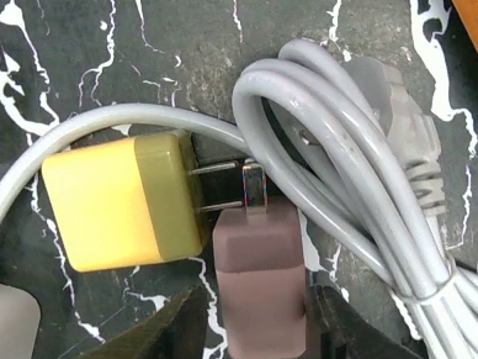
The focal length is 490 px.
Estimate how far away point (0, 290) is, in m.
0.183
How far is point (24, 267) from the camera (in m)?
0.186
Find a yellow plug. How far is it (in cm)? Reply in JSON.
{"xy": [126, 196], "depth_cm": 15.1}
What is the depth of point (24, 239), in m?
0.183
